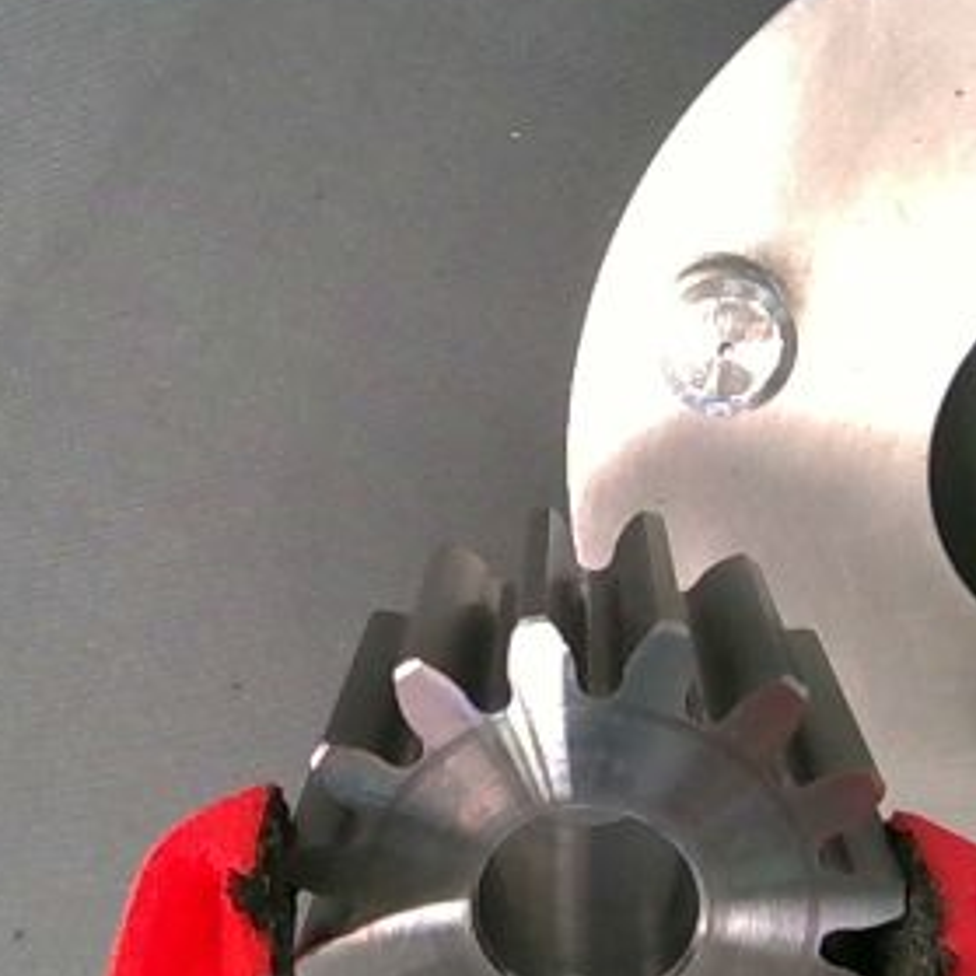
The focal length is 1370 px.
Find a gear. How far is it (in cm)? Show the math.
Location: (589, 823)
Opposite edges: (302, 842), (879, 824)
Size in the image = √((879 - 302)² + (842 - 824)²) = 577 px
Actual size ≈ 3.9 cm
Distance = focal length · actual size / size in the image = 1370 · 3.9 / 577 = 9.3 cm
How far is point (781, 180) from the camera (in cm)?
15.8
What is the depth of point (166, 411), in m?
0.18
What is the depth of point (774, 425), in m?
0.16
